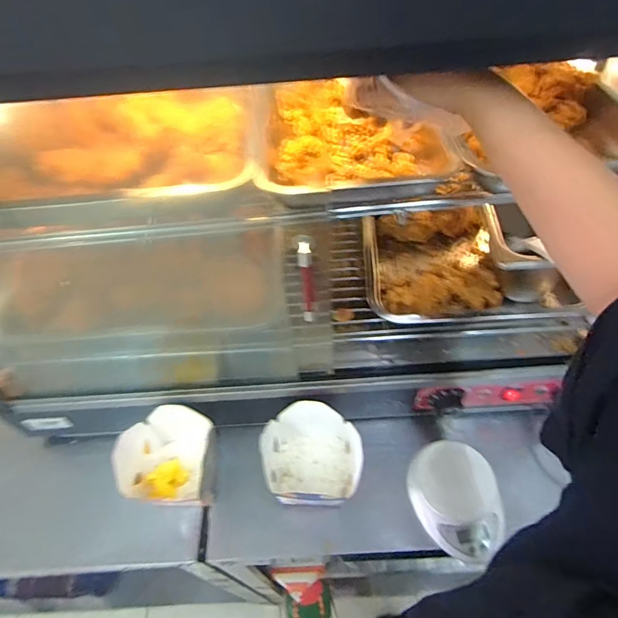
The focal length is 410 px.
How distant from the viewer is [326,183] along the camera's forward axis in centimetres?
42.7

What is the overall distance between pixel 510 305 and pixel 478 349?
76 millimetres

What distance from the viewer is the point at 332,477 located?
0.585 m

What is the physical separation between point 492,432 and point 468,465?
11.4 centimetres

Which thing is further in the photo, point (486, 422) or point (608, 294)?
point (486, 422)

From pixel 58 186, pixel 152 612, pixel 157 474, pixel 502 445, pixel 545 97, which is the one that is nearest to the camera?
pixel 58 186

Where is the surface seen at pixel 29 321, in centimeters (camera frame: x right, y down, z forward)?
(-36.0, 1.6, 52.7)

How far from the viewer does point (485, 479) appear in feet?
1.873

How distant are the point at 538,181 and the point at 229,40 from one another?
0.409m

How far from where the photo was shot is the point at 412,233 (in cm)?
64.6

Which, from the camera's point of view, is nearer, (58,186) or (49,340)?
(58,186)

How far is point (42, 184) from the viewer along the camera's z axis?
0.432 metres

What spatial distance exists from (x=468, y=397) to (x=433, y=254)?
0.222 metres

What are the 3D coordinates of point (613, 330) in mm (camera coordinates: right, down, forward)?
(214, 15, 287)

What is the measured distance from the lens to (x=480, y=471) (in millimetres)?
576

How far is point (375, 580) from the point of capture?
41.19 inches

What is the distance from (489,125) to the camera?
311 mm

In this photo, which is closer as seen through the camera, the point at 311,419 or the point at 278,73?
the point at 278,73

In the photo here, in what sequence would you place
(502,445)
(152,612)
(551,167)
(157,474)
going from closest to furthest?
(551,167) → (157,474) → (502,445) → (152,612)

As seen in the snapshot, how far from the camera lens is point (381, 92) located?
1.096 feet

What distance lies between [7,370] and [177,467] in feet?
0.880

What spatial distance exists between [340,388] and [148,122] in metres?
0.432

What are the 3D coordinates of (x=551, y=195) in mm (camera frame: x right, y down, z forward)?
(181, -85, 304)
